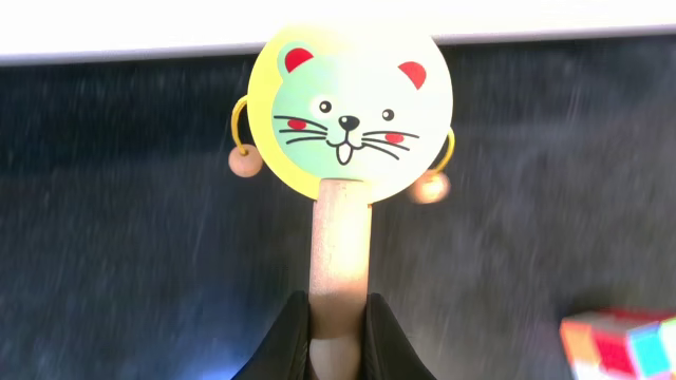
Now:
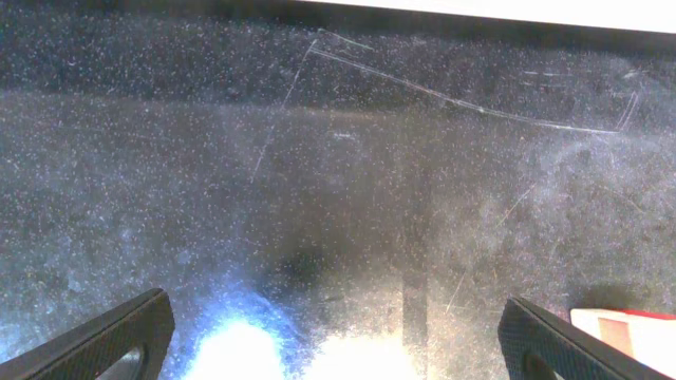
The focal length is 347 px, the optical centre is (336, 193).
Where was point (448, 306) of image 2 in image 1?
[440, 351]
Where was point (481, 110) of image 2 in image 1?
hidden
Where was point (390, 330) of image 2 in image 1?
out of view
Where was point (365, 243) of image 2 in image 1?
hidden
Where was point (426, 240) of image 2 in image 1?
[401, 285]
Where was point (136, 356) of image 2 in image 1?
on the gripper
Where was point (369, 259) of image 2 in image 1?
hidden
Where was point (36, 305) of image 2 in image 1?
out of view
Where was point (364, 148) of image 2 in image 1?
hidden
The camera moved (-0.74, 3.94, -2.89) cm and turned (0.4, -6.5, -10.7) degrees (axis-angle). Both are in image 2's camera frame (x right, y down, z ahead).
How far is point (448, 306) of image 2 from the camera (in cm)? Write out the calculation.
Same point in image 1: (440, 351)
Lens distortion: small
Without the rotation = (440, 351) rotated by (-0.4, 6.5, 10.7) degrees = (451, 381)
Shift in y = 381 − 306 = 75 px
Pixels from centre = 381 − 193 = 188 px
Depth = (focal length × move down − pixels from centre × move ahead) / shift = (347 × 3.94 − 188 × (-2.89)) / 75 = (1367.18 − (-543.32)) / 75 = 1910.5 / 75 = 25.5 cm
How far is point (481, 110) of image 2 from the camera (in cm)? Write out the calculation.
Same point in image 1: hidden, so can't triangulate
Estimated depth ≈ 28.6 cm
